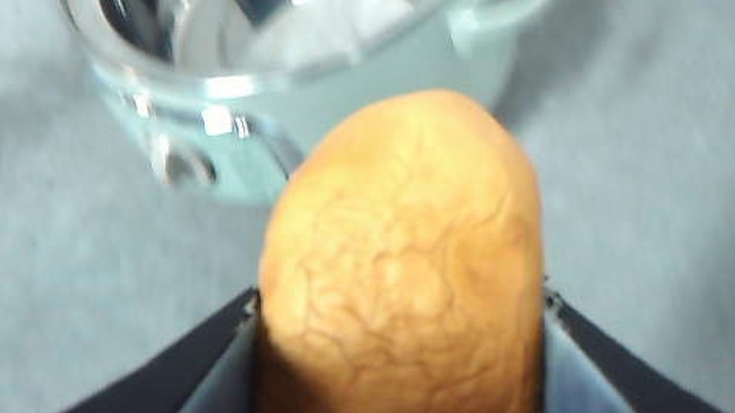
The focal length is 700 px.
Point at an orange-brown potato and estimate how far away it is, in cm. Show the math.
Location: (403, 264)
Edges: (263, 309), (539, 333)
Size in the image = sqrt((539 - 263)^2 + (333 - 309)^2) = 277 px
True size: about 4.3 cm
Depth = focal length * true size / size in the image = 700 * 4.3 / 277 = 10.9 cm
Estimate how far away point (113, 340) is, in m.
0.411
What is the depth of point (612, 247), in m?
0.384
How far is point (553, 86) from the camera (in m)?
0.443
